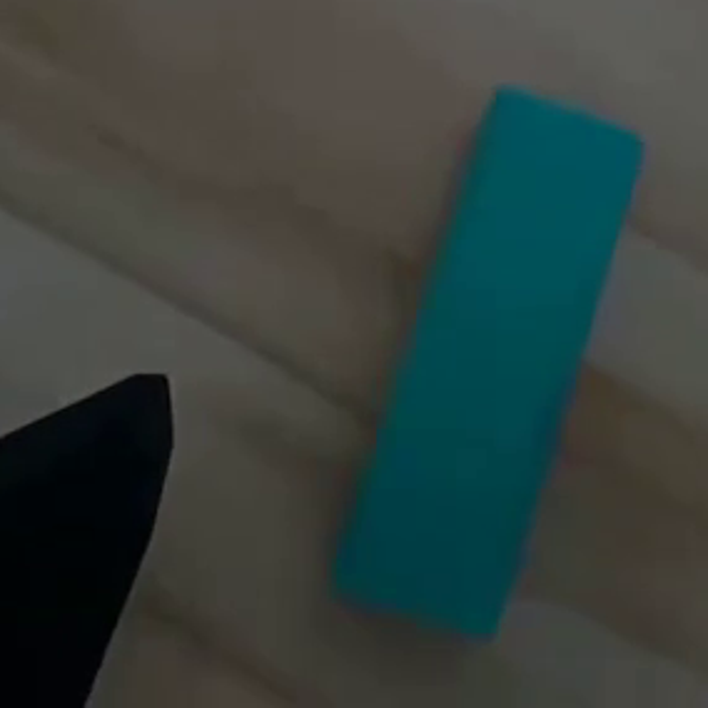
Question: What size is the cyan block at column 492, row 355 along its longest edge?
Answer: 7.6 cm

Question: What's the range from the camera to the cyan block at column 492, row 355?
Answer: 11.5 cm

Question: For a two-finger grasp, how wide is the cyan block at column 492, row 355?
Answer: 2.4 cm

